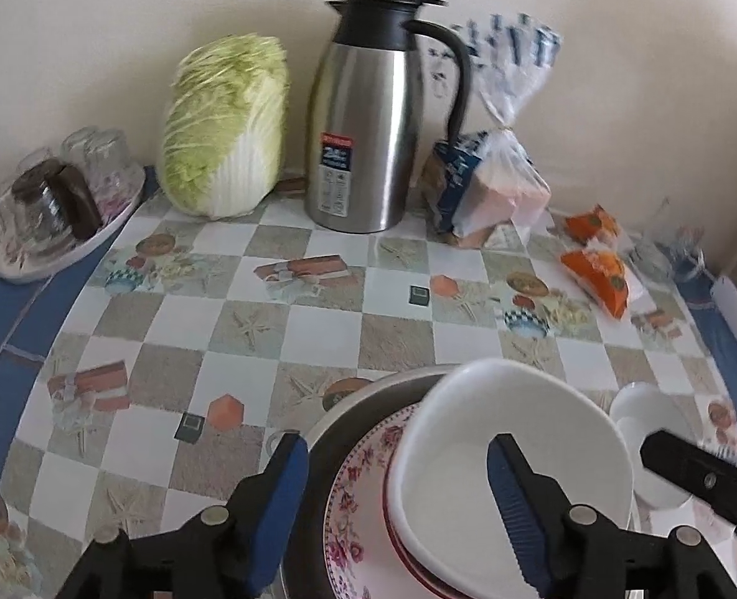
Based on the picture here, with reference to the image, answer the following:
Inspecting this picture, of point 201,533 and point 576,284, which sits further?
point 576,284

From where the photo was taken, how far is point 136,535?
0.640ft

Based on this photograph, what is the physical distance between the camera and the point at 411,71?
33.9 centimetres

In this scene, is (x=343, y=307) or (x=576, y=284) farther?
(x=576, y=284)

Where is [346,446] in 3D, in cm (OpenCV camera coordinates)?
(-1.4, 8.5, 21.1)

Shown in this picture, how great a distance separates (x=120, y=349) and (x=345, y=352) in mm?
213

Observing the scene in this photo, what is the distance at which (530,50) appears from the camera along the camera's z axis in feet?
0.958

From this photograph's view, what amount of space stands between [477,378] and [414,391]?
3.18 inches

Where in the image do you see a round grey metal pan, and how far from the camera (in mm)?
(309,545), 167 mm

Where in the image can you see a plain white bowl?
(460, 462)

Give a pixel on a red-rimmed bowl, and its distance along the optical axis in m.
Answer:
(433, 563), 0.108 m

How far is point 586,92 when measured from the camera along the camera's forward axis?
1.359 feet

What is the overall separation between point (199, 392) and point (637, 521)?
34.2 cm

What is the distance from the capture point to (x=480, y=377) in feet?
0.544

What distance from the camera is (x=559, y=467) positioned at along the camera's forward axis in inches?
6.34

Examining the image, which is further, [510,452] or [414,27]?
[414,27]

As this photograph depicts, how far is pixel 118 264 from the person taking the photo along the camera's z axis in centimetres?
37.1

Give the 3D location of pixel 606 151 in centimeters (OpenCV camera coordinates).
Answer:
(35.4, -23.8, 47.1)

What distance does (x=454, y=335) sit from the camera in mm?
350

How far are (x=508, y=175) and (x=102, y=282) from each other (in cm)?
45.4
